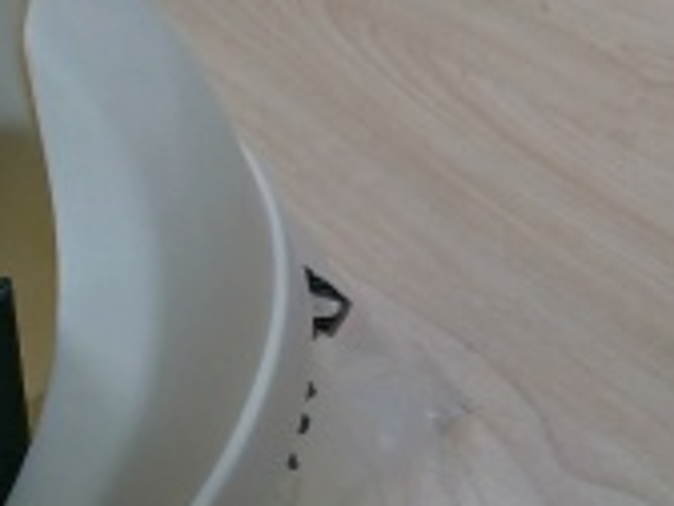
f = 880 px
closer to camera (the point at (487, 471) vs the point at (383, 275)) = the point at (487, 471)
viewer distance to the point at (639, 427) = 0.239m
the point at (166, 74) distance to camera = 0.114m
